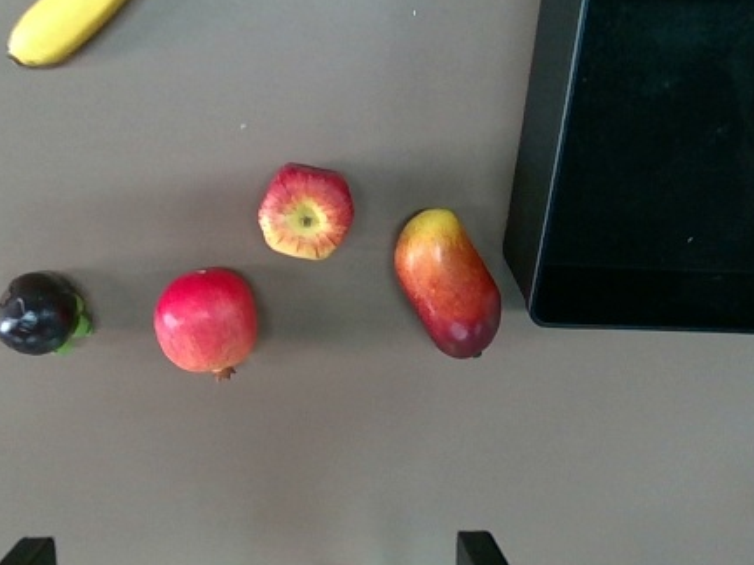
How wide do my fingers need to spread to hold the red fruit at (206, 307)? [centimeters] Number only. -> 7
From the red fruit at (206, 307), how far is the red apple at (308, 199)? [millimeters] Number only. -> 107
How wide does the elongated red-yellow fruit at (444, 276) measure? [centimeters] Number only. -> 6
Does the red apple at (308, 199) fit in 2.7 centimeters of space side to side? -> nope
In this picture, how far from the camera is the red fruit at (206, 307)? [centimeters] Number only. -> 48
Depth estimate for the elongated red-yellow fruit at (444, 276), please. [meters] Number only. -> 0.49
